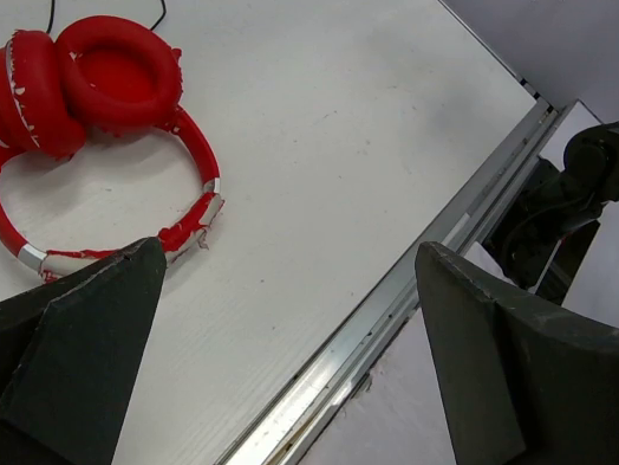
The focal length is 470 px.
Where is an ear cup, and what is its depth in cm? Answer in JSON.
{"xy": [119, 72], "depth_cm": 34.0}
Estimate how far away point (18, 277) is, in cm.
30.0
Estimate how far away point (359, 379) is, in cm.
37.0
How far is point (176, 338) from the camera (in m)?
0.324
